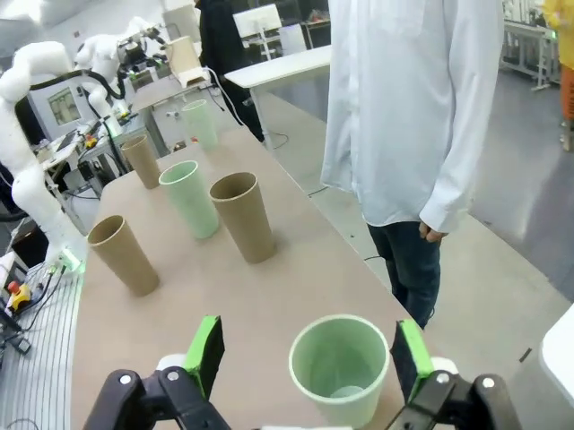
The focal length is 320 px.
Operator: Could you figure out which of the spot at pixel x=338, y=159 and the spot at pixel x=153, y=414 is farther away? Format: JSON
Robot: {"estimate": "spot at pixel x=338, y=159"}
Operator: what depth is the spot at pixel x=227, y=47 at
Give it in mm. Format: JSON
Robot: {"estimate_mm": 2291}
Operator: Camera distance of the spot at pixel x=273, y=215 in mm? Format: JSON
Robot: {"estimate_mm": 713}
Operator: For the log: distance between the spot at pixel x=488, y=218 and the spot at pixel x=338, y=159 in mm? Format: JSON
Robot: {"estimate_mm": 1406}
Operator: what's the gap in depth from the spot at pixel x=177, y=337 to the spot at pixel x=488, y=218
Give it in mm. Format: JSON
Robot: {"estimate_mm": 1191}
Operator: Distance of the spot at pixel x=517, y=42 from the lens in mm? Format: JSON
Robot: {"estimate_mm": 3221}
